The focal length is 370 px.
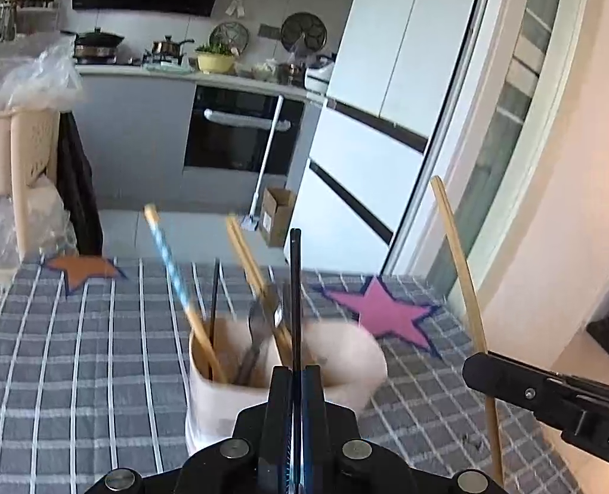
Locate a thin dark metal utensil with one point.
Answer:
(296, 304)

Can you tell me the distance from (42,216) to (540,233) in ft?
3.408

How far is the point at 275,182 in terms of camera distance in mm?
2122

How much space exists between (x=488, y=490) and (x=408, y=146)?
1014mm

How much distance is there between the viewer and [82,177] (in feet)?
2.339

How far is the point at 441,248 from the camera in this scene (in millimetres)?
737

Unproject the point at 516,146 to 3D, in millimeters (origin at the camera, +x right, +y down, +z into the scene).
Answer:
(434, -215, 649)

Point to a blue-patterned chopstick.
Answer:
(167, 260)

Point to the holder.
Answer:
(329,369)

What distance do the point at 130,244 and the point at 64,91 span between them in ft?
3.949

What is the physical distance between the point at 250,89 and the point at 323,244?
96.0 cm

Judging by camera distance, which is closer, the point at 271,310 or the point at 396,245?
the point at 271,310

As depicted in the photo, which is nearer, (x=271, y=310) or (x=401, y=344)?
(x=271, y=310)

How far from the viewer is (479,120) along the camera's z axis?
595 mm

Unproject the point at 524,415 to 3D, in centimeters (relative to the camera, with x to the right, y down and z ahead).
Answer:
(33.9, 24.7, 44.5)

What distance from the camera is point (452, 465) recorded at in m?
0.351

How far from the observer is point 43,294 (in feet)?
1.411

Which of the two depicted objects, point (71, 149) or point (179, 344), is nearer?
point (179, 344)

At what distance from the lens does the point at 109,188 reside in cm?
177.7

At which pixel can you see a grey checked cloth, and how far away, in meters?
(67, 386), 0.319 meters

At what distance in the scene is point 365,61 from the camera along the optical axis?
3.946 ft
